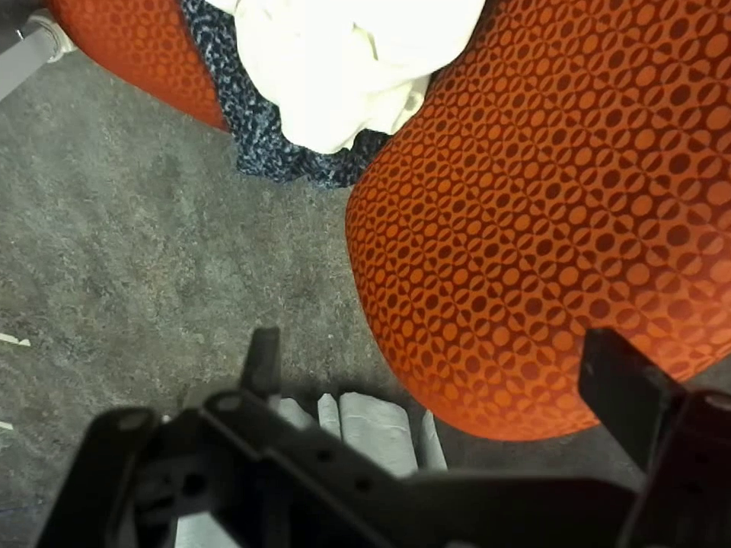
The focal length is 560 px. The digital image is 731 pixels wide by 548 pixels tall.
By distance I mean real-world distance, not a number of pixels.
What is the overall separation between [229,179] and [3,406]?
1136mm

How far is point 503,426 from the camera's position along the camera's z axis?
40.9 centimetres

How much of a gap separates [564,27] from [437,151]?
0.14 m

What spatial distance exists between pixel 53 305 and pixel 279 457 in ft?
5.38

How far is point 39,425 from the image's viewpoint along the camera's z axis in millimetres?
1781

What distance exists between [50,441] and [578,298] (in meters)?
1.98

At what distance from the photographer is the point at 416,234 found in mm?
481

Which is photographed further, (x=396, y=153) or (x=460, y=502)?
(x=396, y=153)

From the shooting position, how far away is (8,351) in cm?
157.3

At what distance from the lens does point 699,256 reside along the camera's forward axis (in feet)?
1.08

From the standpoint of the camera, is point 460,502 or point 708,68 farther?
point 708,68

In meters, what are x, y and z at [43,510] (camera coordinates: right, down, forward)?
(-1.250, 0.919, 2.072)

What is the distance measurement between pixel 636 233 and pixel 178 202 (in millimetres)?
1175

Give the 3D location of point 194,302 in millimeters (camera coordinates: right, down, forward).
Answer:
(-479, 80, 1528)

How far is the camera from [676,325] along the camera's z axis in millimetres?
340

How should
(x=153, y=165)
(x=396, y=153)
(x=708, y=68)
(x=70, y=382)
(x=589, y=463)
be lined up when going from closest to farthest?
1. (x=708, y=68)
2. (x=396, y=153)
3. (x=153, y=165)
4. (x=70, y=382)
5. (x=589, y=463)

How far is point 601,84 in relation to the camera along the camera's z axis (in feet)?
1.30

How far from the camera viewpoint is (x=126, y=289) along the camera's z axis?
1481 millimetres

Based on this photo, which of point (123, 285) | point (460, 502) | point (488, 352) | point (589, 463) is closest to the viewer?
point (460, 502)

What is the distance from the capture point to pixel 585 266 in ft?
1.23

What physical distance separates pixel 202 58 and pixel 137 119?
666mm

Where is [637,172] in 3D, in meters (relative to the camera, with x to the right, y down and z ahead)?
(0.168, -0.063, 0.363)

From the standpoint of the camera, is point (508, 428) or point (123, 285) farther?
point (123, 285)
